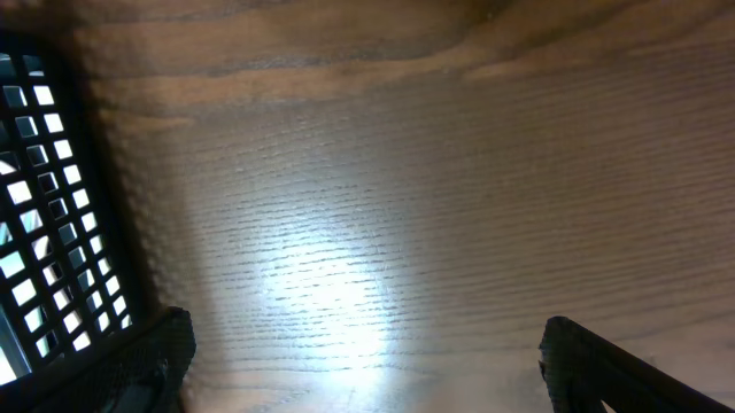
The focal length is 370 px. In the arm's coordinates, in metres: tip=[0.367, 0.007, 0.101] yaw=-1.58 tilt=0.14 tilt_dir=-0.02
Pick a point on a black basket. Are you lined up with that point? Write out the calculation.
Black basket: pixel (72, 288)
Where the gripper would land: (365, 208)
Offset right in the picture ≈ -0.138 m
Offset up in the picture ≈ -0.026 m
Picture right, in the arm's axes = (cos(yaw), sin(yaw)) = (cos(-1.58), sin(-1.58)) = (-0.009, -1.000)
Picture up, in the arm's axes = (-sin(yaw), cos(yaw)) = (1.000, -0.009)
Move = offset right * picture right + offset up * picture up = -0.138 * (-0.009, -1.000) + (-0.026) * (1.000, -0.009) = (-0.025, 0.138) m
Target = tip + move = (0.367, 0.007) + (-0.025, 0.138) = (0.342, 0.145) m
Length of the move = sqrt((-0.025)^2 + 0.138^2) = 0.140 m
Lined up (within 0.02 m)? 0.140 >= 0.02, so no
